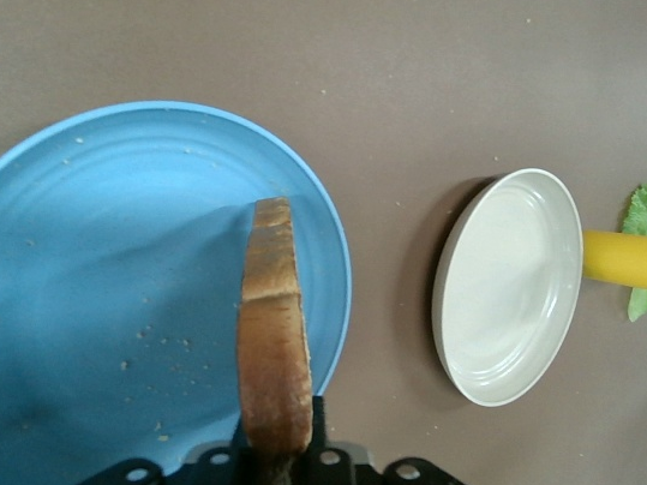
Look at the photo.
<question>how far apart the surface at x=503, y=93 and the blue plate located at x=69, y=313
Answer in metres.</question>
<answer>0.352 metres.</answer>
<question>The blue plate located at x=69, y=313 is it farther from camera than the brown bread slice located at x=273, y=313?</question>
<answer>Yes.</answer>
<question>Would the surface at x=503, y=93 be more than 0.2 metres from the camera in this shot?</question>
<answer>Yes.</answer>
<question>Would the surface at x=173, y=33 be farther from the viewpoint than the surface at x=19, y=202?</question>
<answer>Yes.</answer>
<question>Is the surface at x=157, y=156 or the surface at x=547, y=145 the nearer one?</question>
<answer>The surface at x=157, y=156.</answer>
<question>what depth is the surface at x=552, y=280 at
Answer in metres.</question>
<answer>0.455 metres.</answer>
